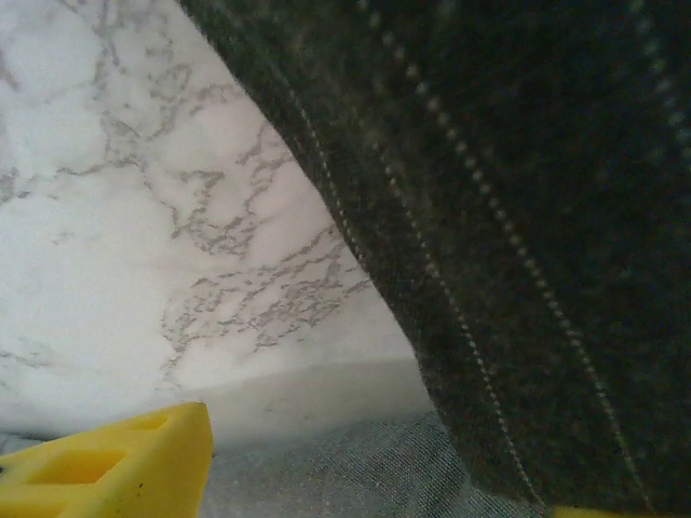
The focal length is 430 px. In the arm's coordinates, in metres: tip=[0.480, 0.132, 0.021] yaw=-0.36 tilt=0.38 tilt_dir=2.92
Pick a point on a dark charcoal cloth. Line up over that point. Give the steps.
Dark charcoal cloth: pixel (536, 340)
Going straight down, the gripper lands at: (361, 400)
Offset right in the picture ≈ 0.029 m
Offset up in the picture ≈ 0.051 m
Picture right, in the arm's axes = (cos(yaw), sin(yaw)) = (cos(-0.36), sin(-0.36)) = (0.936, -0.352)
Picture up, in the arm's axes = (-sin(yaw), cos(yaw)) = (0.352, 0.936)
Move = offset right × picture right + offset up × picture up = 0.029 × (0.936, -0.352) + 0.051 × (0.352, 0.936) = (0.045, 0.038) m
Goal = tip + move = (0.480, 0.132) + (0.045, 0.038) = (0.525, 0.170) m
Distance to move = √(0.045² + 0.038²) = 0.059 m
Lined up before the move (within 0.02 m)? 0.059 ≥ 0.02, so no
